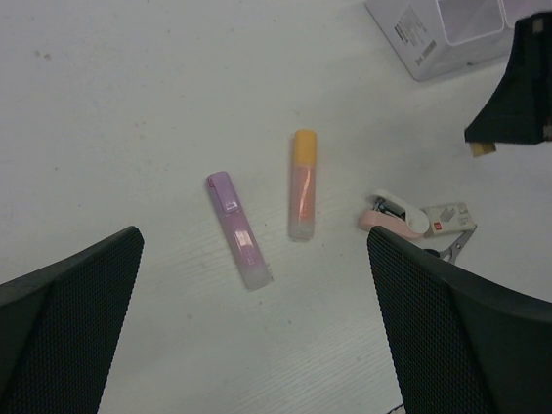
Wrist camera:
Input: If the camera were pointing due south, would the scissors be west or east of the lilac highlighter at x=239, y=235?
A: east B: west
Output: B
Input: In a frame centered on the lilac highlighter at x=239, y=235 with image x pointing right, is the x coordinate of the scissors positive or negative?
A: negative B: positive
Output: B
